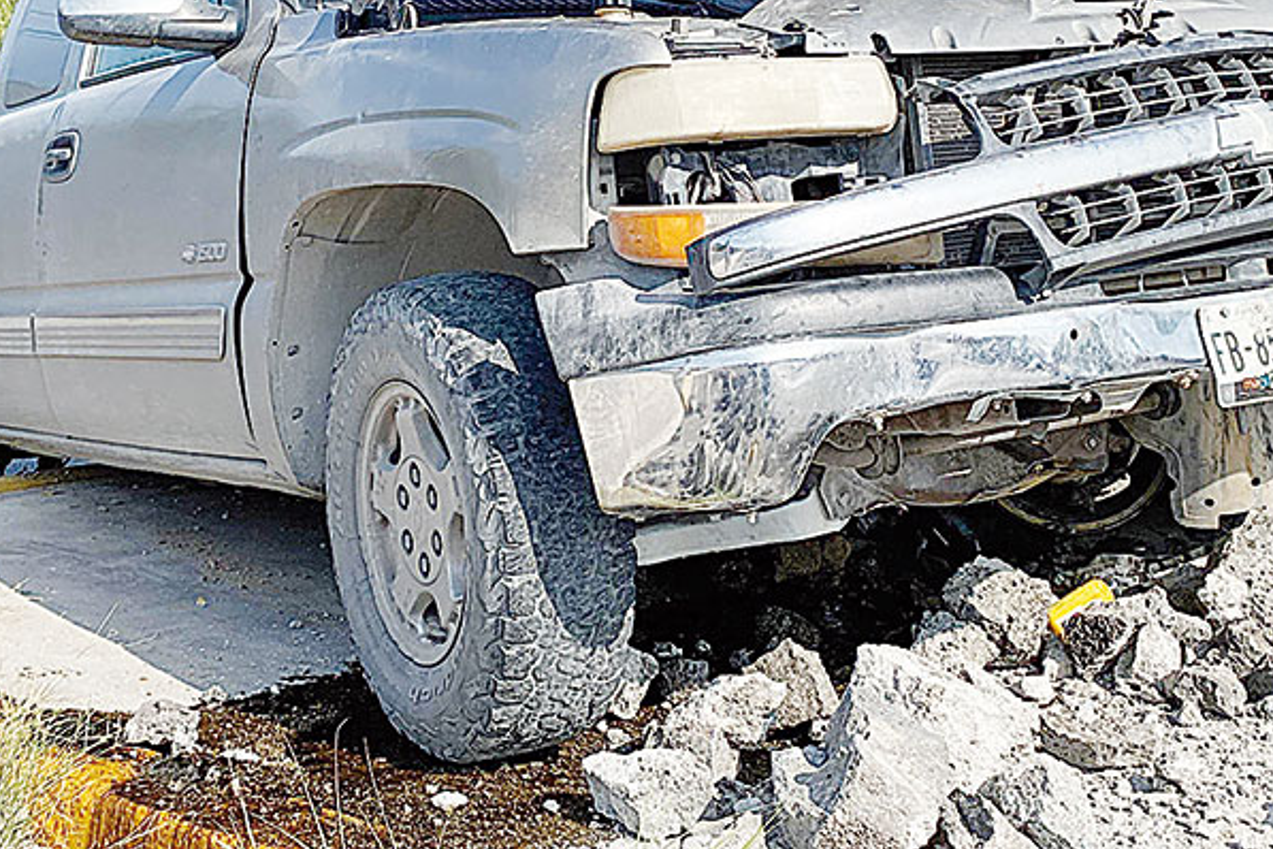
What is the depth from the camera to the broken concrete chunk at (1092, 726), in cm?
332.0
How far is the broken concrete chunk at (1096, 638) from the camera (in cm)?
364.1
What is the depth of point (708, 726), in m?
3.39
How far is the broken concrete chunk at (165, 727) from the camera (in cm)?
366.6
